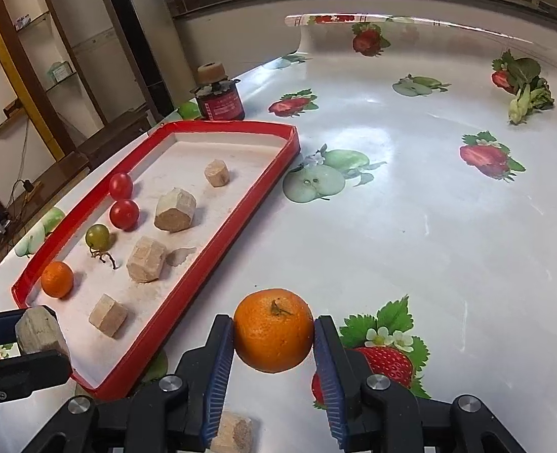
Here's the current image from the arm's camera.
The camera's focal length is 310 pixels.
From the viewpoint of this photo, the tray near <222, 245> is 23.4 cm away.
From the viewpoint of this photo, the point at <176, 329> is 20.9 cm away.
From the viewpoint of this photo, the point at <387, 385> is 7.4 cm away.
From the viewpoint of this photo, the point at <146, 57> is 158.4 cm away.
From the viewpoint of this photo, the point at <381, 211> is 24.8 cm away.
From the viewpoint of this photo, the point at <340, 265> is 22.0 cm away.
